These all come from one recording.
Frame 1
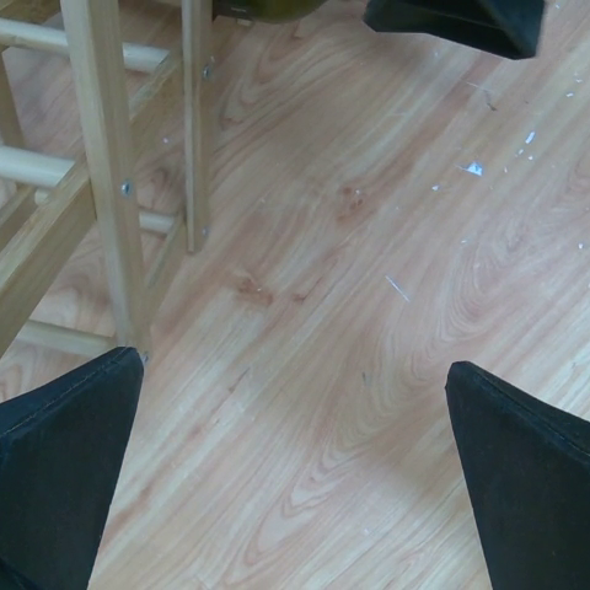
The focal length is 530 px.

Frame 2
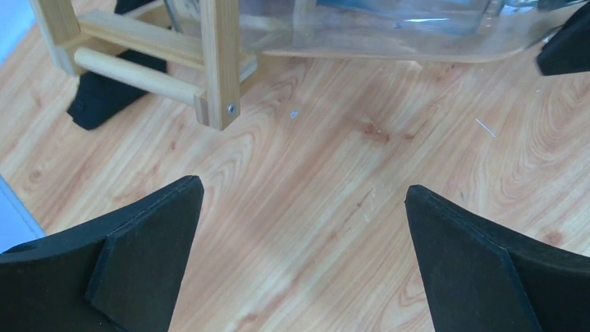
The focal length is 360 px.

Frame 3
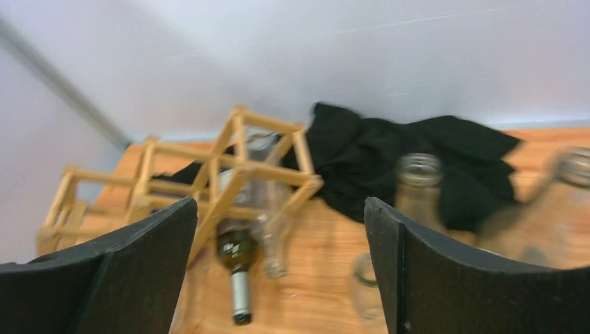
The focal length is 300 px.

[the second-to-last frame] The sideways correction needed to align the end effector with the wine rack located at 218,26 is 4cm left.
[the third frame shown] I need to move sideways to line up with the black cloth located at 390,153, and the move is 18cm right.
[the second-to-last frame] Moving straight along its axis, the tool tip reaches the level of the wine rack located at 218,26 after 6cm.
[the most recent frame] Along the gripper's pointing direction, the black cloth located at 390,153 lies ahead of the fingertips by 29cm.
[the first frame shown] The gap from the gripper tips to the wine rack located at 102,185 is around 10cm.
